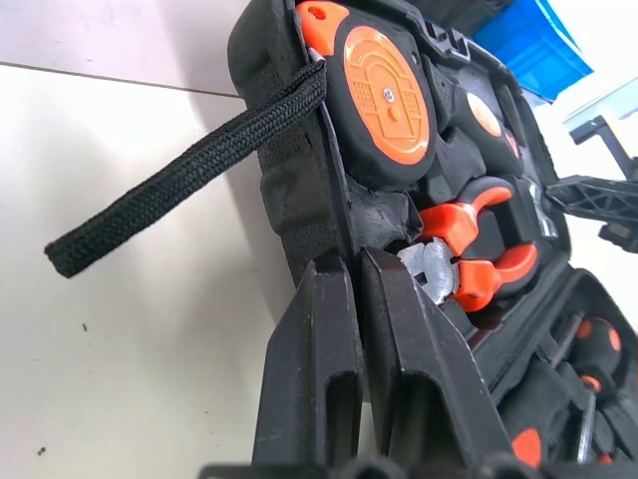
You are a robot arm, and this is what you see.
distance camera to pixel <268, 206> - 12 cm
distant one of the black woven strap at <190, 184>, the orange tape measure at <384, 95> - The orange tape measure
camera-to-pixel <512, 277> distance - 17 cm
pixel <77, 178> camera distance - 10 cm
range to pixel <74, 37> - 12 cm
farther of pixel <483, 286> and pixel <105, 186> - Pixel <483, 286>
pixel <159, 74> z distance from camera - 14 cm
